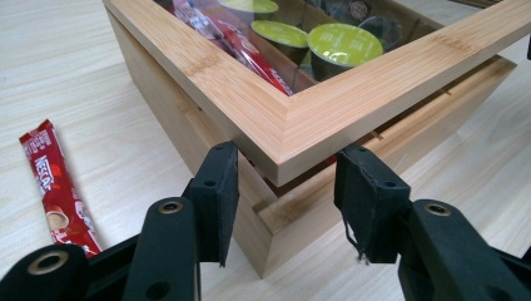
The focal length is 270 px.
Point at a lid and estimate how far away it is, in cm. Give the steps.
Position in the image: (343, 44)
Opposite edges: (309, 45), (381, 45)
Size in the image = 381 - 309 = 72 px
True size ~ 5.2 cm
Distance = focal length * true size / size in the image = 270 * 5.2 / 72 = 19.5 cm
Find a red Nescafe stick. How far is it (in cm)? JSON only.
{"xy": [70, 227], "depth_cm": 16.6}
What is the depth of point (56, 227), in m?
0.164
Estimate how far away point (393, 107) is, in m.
0.105
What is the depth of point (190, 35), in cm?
15.3
